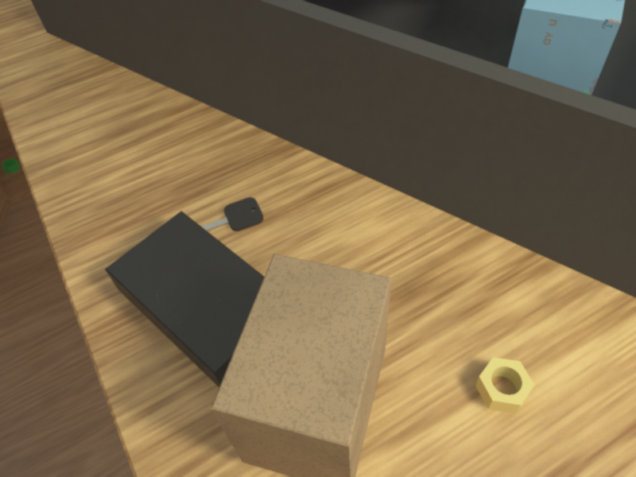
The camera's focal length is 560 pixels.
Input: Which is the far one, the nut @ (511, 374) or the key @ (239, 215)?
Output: The key.
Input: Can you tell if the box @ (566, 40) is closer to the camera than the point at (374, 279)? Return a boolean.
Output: False
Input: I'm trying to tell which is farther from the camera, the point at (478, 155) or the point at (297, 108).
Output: The point at (297, 108).
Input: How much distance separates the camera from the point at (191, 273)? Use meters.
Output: 0.352 m.
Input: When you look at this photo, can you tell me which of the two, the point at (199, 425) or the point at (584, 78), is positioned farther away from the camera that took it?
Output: The point at (584, 78).
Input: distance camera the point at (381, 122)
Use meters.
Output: 0.377 m.
